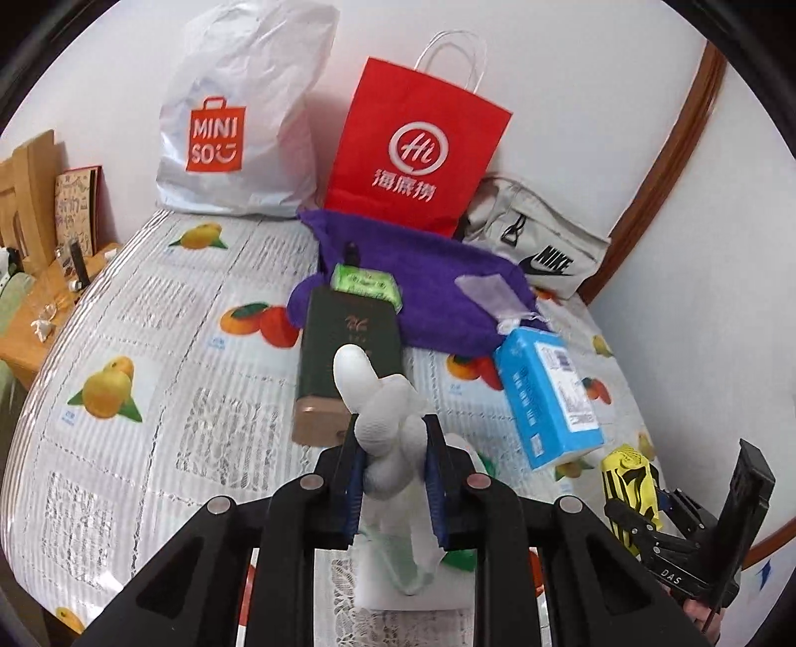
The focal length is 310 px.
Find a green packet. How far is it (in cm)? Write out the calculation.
Location: (374, 284)
Opposite edges: (334, 271), (400, 296)
Apparent size = √((400 - 334)² + (296 - 271)²) = 71 px
Real size ≈ 7.9 cm
Depth = focal length × real size / apparent size = 310 × 7.9 / 71 = 34.5 cm
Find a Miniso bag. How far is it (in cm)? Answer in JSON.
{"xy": [236, 145], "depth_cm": 27.6}
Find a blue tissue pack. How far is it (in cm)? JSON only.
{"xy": [556, 421], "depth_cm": 26.6}
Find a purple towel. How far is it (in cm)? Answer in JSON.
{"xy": [432, 286], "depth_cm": 42.5}
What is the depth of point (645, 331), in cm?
57.3
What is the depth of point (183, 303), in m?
0.26
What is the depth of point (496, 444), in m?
0.29
